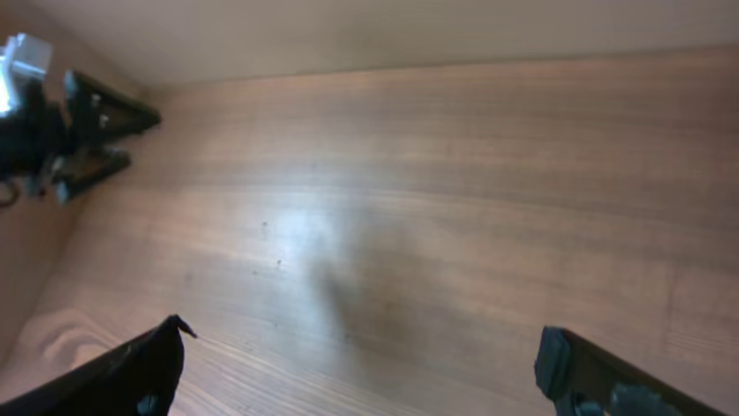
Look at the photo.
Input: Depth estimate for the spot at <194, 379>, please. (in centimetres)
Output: 58.2 cm
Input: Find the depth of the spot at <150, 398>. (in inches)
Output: 3.2 in
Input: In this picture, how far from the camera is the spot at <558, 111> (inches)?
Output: 20.5 in
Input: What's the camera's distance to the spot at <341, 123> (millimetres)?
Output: 667 mm
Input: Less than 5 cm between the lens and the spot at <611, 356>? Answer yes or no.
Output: no
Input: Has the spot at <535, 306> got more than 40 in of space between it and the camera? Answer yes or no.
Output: no
